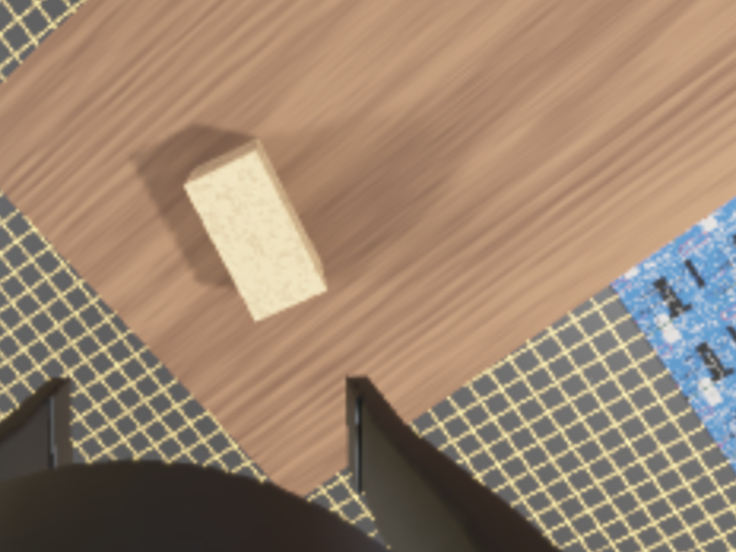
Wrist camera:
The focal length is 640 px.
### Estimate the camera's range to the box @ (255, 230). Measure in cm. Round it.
36

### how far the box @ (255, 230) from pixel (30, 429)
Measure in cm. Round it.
24

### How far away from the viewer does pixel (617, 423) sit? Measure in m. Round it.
0.49

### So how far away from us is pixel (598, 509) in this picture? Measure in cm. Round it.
51

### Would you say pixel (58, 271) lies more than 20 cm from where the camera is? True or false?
true

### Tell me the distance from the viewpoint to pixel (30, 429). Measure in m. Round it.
0.12

